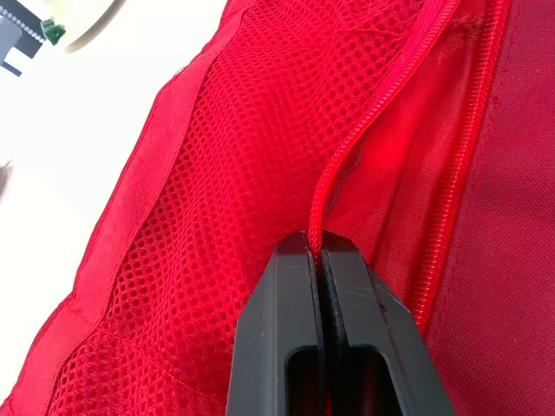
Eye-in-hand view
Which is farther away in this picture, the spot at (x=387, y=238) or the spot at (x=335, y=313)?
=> the spot at (x=387, y=238)
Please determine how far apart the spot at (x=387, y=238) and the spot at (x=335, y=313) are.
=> 2.0 inches
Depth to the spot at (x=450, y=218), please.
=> 3.8 inches
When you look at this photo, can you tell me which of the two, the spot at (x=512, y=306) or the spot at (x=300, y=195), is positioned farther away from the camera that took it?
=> the spot at (x=300, y=195)
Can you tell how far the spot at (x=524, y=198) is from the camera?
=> 3.6 inches
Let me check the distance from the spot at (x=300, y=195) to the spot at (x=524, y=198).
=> 2.4 inches
